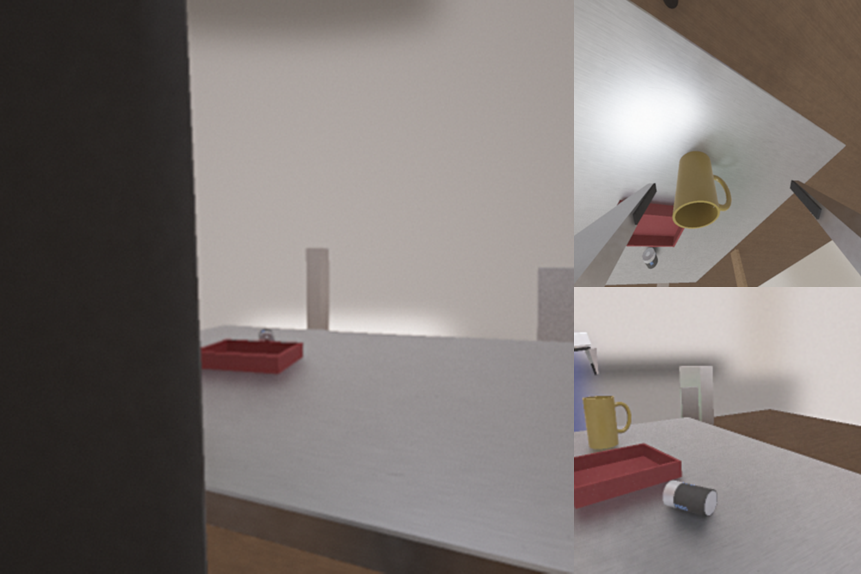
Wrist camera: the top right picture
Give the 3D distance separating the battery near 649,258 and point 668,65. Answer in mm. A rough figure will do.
512 mm
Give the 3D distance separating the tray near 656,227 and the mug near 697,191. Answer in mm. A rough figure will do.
285 mm
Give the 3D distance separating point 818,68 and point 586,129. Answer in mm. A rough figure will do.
1548 mm
